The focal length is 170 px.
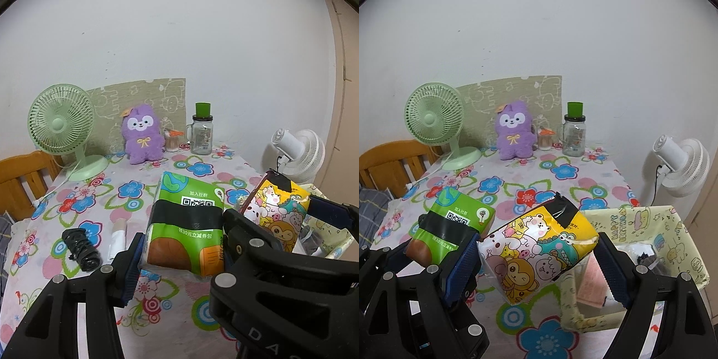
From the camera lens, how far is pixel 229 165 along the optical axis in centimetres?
55.2

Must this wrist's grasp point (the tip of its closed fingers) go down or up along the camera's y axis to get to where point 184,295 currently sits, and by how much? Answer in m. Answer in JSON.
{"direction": "down", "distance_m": 0.129}

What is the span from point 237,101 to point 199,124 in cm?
27.9

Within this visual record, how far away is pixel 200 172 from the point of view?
1.692 ft

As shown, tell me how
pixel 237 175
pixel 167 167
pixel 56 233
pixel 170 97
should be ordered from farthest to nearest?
pixel 170 97 → pixel 167 167 → pixel 237 175 → pixel 56 233

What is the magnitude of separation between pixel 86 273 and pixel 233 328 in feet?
0.950

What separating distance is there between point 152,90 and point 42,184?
655mm

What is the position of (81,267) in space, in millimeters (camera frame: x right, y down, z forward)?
(-166, 145, 223)

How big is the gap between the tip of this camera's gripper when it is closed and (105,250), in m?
0.229

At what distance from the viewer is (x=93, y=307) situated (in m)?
0.045

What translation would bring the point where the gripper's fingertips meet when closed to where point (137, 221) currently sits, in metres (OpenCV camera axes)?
(-0.091, 0.045, 0.223)

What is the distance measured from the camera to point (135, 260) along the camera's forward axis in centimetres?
8.1

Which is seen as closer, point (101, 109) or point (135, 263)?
point (135, 263)

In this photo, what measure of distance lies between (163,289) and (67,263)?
19.7 centimetres

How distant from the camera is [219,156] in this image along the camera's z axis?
610mm

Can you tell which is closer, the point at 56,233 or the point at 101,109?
the point at 56,233

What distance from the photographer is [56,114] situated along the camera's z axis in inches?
13.72

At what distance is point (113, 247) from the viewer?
0.905ft

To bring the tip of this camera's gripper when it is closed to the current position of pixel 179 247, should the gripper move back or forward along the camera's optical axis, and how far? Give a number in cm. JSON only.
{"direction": "back", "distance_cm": 3.4}

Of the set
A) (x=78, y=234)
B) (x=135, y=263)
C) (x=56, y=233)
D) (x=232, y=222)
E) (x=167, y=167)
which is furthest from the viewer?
(x=167, y=167)

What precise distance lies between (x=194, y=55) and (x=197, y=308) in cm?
77.3

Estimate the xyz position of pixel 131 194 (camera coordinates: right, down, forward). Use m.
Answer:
(-0.126, 0.038, 0.435)

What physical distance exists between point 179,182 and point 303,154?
79.6cm

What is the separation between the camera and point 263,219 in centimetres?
10.9

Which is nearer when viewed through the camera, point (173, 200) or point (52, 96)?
point (173, 200)

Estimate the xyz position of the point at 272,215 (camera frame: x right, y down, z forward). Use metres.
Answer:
(0.069, 0.026, 0.111)

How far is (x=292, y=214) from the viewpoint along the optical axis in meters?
0.109
